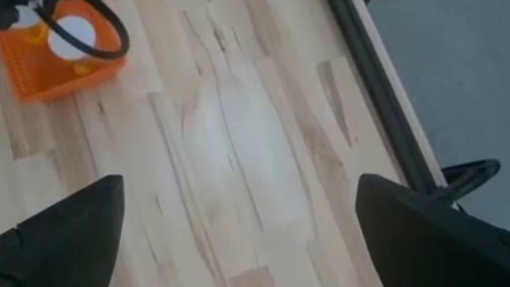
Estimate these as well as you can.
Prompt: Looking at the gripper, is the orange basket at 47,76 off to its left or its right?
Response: left

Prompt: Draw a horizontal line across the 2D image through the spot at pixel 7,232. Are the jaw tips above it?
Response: yes

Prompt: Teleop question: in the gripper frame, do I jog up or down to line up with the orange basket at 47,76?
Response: down

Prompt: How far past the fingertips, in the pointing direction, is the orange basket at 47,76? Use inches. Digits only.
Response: 14.3

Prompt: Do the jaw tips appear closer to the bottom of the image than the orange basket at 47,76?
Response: yes

